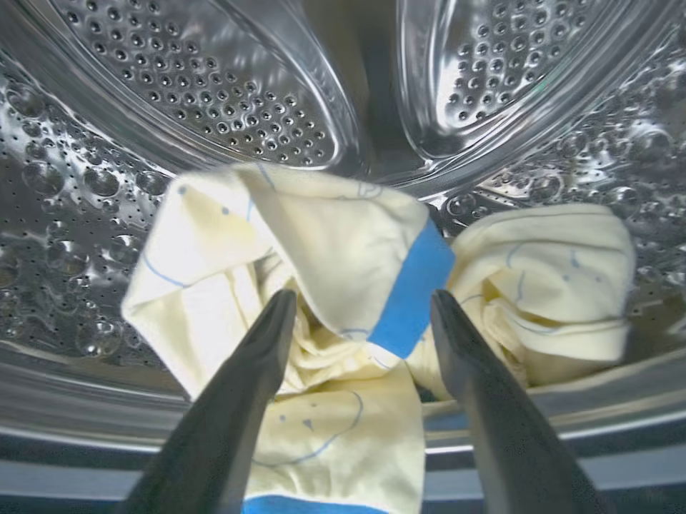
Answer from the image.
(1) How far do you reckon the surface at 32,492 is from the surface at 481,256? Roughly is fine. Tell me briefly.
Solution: 219 millimetres or so.
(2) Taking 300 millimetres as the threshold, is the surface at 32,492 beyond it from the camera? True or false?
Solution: false
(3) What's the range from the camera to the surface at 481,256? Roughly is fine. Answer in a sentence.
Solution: That's 190 millimetres.
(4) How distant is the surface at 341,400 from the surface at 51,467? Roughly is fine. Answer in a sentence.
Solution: My estimate is 120 millimetres.
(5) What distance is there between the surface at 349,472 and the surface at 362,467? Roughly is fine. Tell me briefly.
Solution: Estimated: 7 millimetres.
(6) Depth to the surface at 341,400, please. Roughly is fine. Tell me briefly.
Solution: Estimated at 177 millimetres.
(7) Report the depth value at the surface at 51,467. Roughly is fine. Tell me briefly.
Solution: Roughly 140 millimetres.
